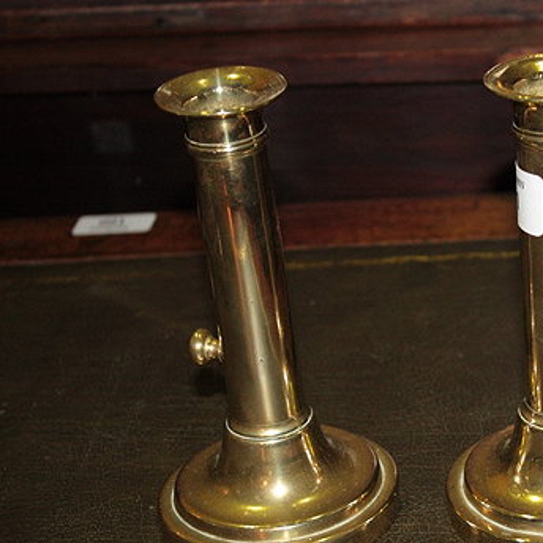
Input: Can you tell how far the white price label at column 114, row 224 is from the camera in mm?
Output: 1247
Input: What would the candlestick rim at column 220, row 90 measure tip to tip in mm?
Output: 52
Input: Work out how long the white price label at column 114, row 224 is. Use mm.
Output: 46
